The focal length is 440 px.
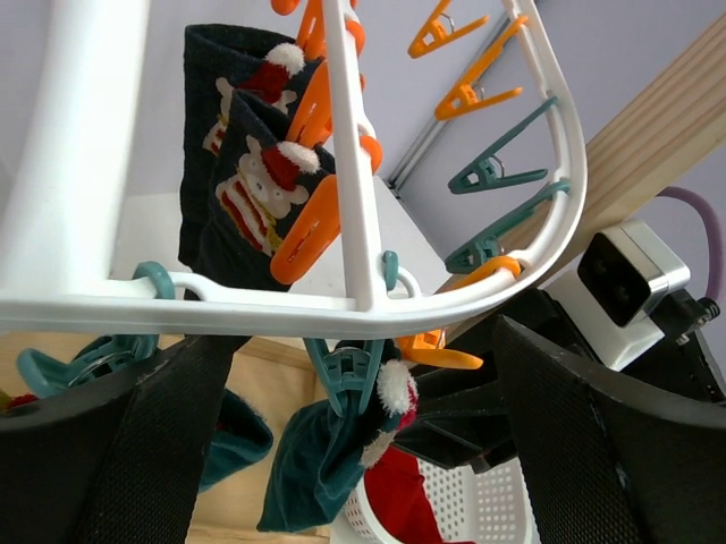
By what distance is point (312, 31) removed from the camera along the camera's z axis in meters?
0.227

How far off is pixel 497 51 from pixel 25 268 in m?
0.255

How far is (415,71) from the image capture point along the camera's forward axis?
29.98 inches

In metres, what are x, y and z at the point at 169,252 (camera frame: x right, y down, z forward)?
(-0.275, -0.033, 0.614)

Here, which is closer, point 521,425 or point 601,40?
point 521,425

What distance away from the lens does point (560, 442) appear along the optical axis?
0.320 ft

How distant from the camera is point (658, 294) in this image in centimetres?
20.0

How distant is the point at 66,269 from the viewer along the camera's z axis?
0.099 m

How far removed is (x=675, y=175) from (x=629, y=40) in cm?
60.8

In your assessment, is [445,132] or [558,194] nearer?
[558,194]

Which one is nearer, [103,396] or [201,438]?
[103,396]

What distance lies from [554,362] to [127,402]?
0.091m

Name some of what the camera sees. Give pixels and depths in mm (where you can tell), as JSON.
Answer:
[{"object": "teal sock", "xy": [312, 475], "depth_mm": 181}, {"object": "teal peg", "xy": [348, 371], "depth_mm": 159}, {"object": "white hanger", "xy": [228, 308]}]

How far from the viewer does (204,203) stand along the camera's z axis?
29.1cm

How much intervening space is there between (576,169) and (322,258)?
1.872 ft

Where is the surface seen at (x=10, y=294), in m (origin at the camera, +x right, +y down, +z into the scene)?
(-0.074, 0.004, 0.091)

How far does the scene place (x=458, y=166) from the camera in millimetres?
917

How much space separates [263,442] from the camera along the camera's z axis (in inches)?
6.37
